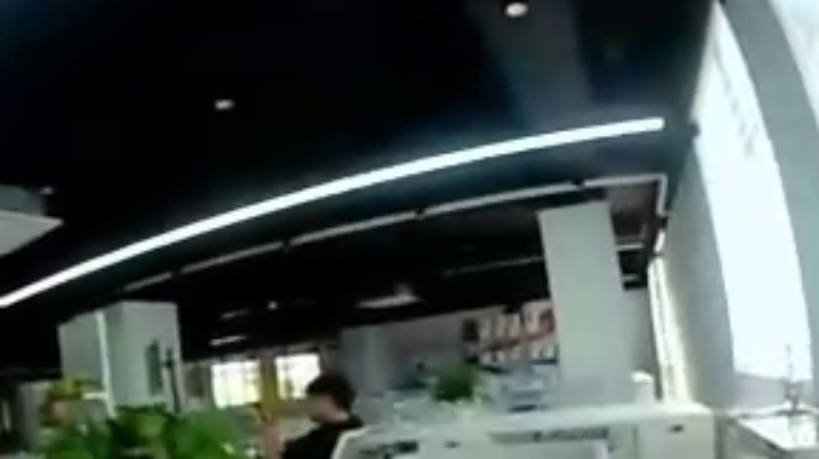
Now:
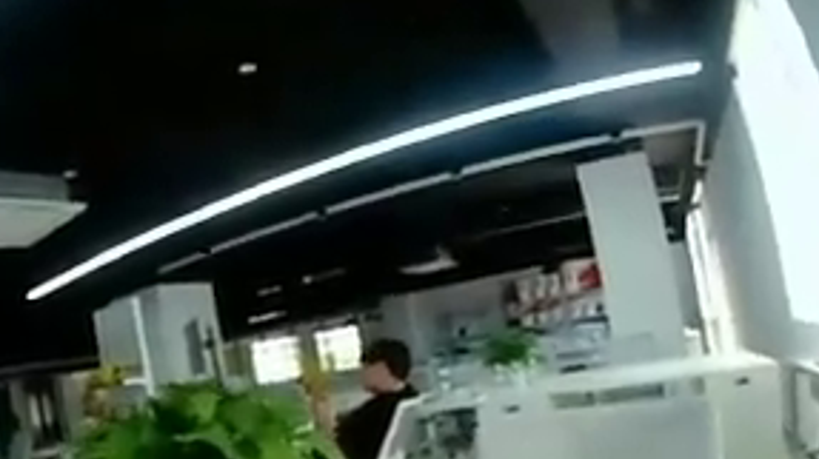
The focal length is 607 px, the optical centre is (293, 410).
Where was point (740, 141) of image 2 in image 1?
[697, 196]
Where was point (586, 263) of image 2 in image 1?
[545, 306]
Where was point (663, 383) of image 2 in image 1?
[607, 427]
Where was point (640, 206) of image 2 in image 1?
[598, 253]
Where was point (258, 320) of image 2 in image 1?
[220, 343]
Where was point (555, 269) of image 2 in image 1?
[516, 309]
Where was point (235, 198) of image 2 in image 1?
[205, 223]
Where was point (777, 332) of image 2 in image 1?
[721, 382]
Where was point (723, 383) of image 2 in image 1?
[657, 430]
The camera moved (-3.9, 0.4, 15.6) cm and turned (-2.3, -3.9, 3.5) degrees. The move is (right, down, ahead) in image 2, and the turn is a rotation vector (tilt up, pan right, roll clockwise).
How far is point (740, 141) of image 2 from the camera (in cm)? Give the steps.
In image 1: (697, 196)
Lens distortion: too large to triangulate
Depth by eye ≈ 309.2 cm
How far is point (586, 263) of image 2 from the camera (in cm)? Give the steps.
In image 1: (545, 306)
Lens distortion: too large to triangulate
Depth by eye ≈ 486.6 cm
